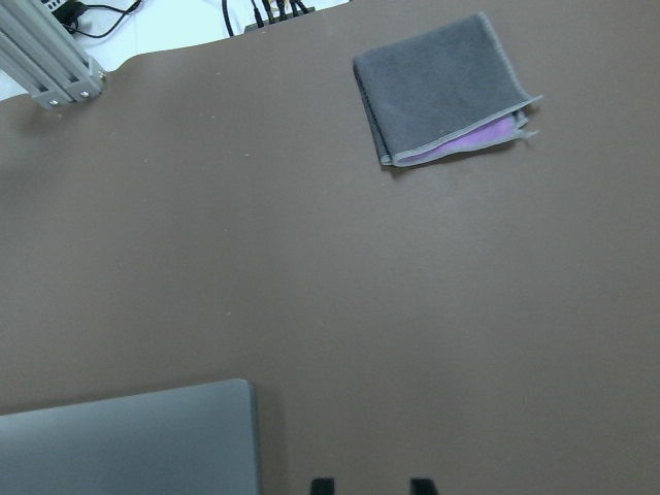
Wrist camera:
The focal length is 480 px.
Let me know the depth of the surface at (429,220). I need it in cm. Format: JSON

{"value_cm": 38.3}

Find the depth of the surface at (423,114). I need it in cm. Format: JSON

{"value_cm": 40.4}

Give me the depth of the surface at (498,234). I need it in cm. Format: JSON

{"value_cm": 37.0}

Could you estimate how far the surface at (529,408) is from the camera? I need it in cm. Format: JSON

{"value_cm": 32.6}

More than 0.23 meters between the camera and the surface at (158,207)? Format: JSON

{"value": true}

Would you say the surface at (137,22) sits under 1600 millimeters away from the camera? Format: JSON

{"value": true}

